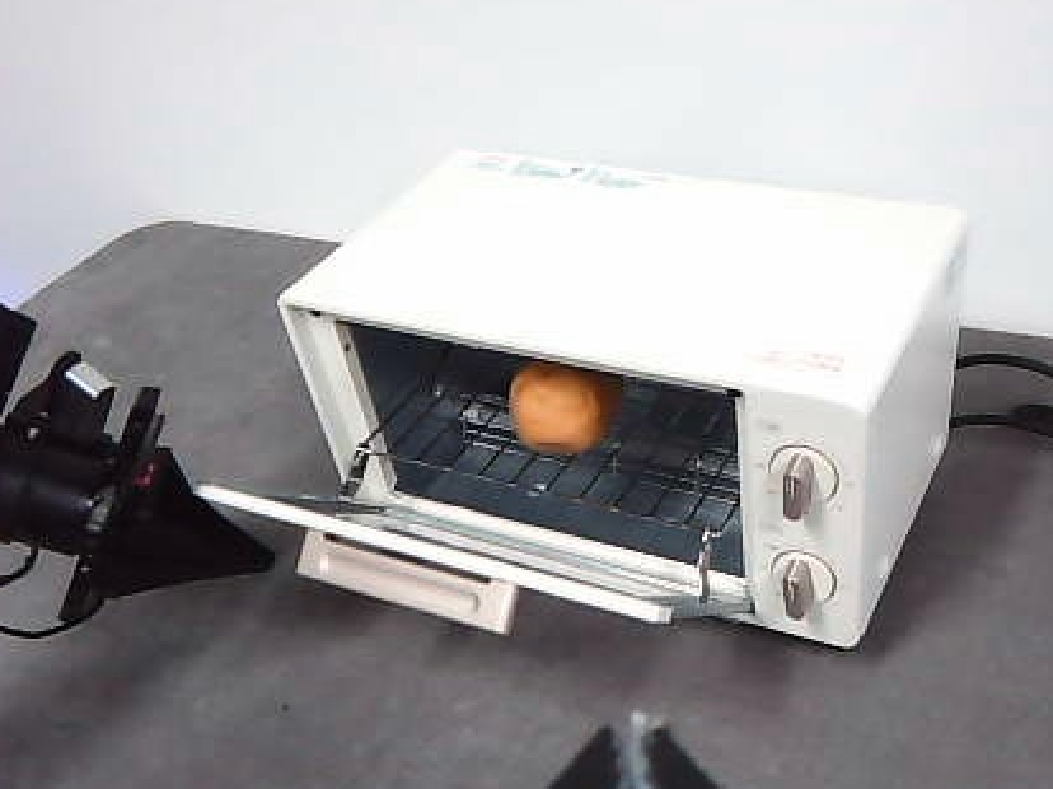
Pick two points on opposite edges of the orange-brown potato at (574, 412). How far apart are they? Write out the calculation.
Real size ≈ 5.9 cm
Edge pixels: (510, 400), (610, 419)
Size in the image = √((610 - 510)² + (419 - 400)²) = 102 px
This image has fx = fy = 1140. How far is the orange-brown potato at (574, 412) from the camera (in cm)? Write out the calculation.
Depth = focal length · real size / size in the image = 1140 · 5.9 / 102 = 65.9 cm
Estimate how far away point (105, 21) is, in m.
1.070
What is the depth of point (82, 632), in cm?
76.1
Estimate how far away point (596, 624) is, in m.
0.732
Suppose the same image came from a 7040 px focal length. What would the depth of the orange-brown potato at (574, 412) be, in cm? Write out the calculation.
Depth = focal length · real size / size in the image = 7040 · 5.9 / 102 = 407.2 cm
